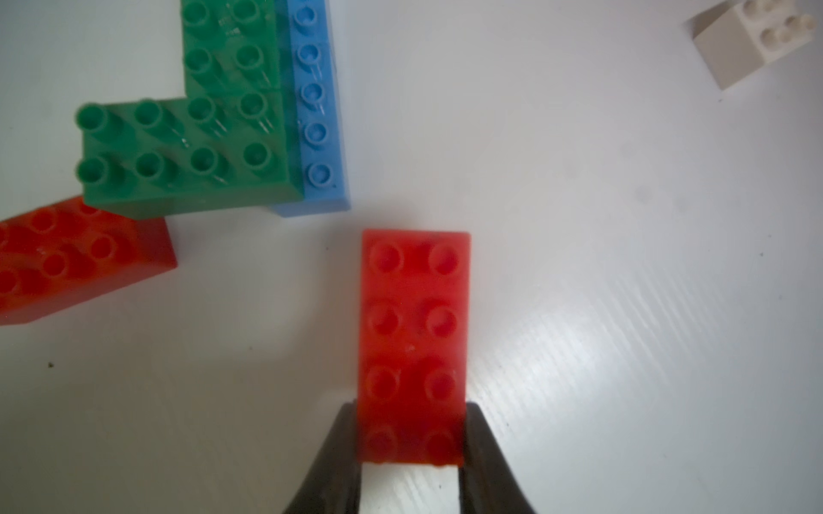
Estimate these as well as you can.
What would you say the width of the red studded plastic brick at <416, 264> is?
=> about 3.1 centimetres
